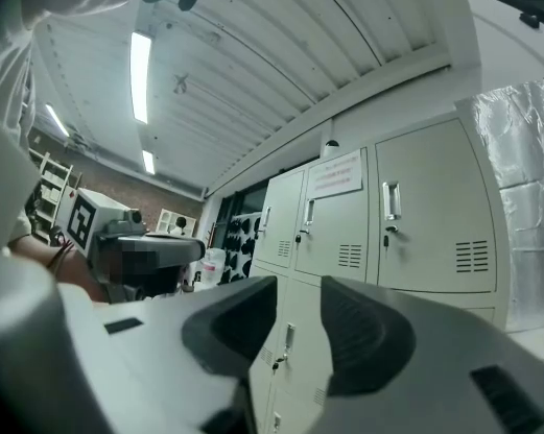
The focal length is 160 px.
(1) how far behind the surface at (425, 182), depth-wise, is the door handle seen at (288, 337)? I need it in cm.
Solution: 21.5
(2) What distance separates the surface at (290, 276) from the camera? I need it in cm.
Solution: 56.4
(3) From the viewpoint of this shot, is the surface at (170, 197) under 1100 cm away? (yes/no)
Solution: yes
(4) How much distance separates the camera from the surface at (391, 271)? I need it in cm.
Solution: 29.6
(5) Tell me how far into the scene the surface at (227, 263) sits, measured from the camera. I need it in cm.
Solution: 312.0
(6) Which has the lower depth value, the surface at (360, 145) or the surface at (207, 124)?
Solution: surface at (360, 145)
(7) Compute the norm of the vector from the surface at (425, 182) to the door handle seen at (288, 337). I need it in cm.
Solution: 62.3
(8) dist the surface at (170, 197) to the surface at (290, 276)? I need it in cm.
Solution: 513.1
